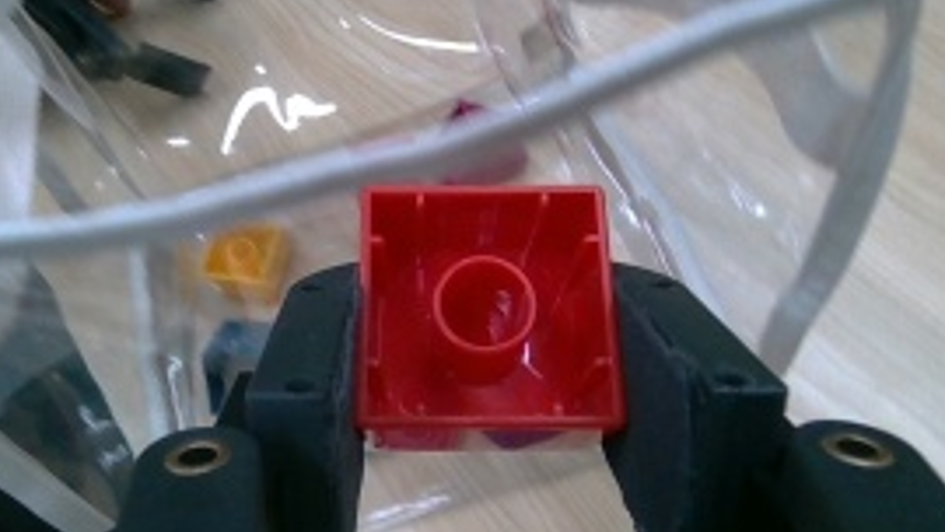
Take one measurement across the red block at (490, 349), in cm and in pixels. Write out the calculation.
True size ≈ 3.4 cm
Endpoints: (490, 190), (490, 446)
Size in pixels = 446 − 190 = 256 px
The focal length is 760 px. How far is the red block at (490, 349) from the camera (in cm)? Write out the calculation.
Distance = focal length × true size ÷ size in pixels = 760 × 3.4 ÷ 256 = 10.1 cm
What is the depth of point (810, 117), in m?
0.176
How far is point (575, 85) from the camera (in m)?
0.133
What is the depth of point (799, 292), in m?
0.212
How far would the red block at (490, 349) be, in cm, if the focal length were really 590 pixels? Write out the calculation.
Distance = focal length × true size ÷ size in pixels = 590 × 3.4 ÷ 256 = 7.8 cm
